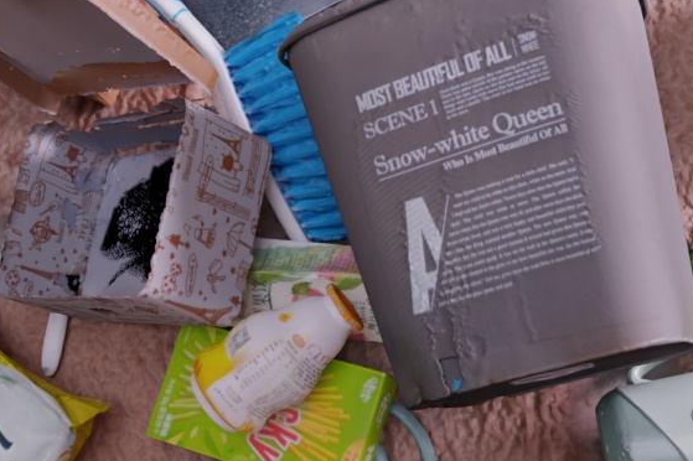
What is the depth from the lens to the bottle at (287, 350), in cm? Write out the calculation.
Edge pixels: (201, 406), (354, 307)
Actual span across the line of sight ≈ 11.3 cm
Span in the image = √((354 − 201)² + (406 − 307)²) = 182 px
Focal length ≈ 1140 px
Depth = focal length × actual span / span in the image = 1140 × 11.3 / 182 = 70.8 cm
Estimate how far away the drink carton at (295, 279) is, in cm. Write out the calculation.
Edge pixels: (242, 309), (381, 339)
Actual span across the line of sight ≈ 9.4 cm
Span in the image = √((381 − 242)² + (339 − 309)²) = 142 px
Depth = focal length × actual span / span in the image = 1140 × 9.4 / 142 = 75.5 cm
